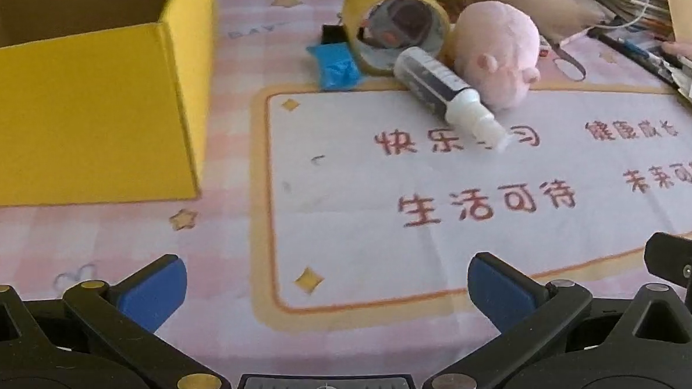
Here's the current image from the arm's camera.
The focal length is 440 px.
### Set the gripper width for the blue packet: how wide is it (cm)? Number only.
3.1

### Which is the closer of the two, the small bottle or the pink desk mat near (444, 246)?
pink desk mat

### Which is farther from the spot the photo was taken from, the yellow tape roll or the pink plush pig?
yellow tape roll

### What distance is the yellow box from the camera at (cm)? Number only.
19.3

